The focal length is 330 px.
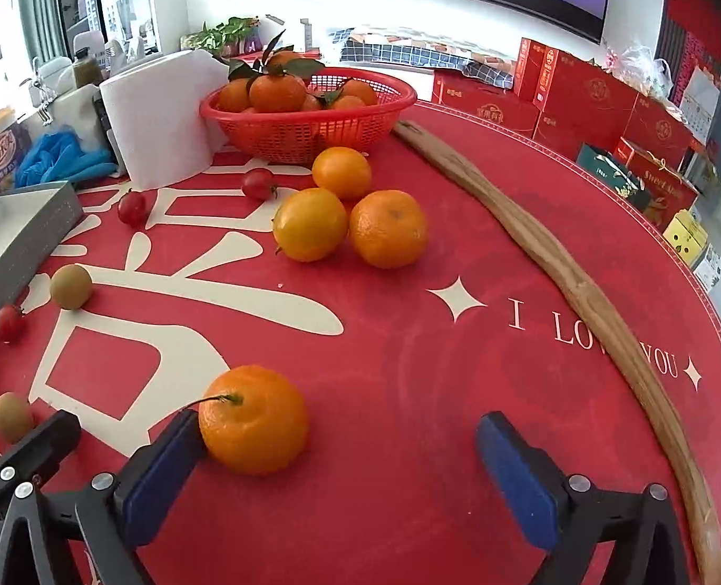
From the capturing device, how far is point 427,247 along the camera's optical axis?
175mm

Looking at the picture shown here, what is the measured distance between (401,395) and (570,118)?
1391 millimetres

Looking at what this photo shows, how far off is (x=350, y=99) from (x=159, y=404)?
0.805 feet

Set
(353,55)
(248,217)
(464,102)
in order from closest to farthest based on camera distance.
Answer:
(248,217) → (464,102) → (353,55)

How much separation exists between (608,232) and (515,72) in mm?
1383

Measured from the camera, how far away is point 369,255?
0.478ft

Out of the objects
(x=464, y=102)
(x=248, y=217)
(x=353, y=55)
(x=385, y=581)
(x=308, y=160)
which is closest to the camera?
(x=385, y=581)

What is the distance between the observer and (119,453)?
9.2 centimetres

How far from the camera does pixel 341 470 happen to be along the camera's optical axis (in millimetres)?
101

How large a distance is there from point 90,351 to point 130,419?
0.163ft

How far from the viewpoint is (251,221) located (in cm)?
18.2

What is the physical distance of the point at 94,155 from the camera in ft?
0.701

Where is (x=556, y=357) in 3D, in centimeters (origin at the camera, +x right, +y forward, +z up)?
(9.5, 13.5, -2.9)

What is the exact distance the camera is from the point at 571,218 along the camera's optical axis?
0.217 meters

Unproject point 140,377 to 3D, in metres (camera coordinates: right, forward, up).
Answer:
(-0.095, 0.115, -0.036)

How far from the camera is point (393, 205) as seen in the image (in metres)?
0.142

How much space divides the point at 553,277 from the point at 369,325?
0.113 m

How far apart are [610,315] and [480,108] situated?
123.6 cm

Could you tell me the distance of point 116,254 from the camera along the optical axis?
0.163 meters

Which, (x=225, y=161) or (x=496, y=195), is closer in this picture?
(x=496, y=195)

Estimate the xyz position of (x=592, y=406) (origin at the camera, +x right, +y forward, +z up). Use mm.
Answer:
(111, 118, -50)

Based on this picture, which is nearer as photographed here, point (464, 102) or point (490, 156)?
point (490, 156)

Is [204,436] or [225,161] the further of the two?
[225,161]
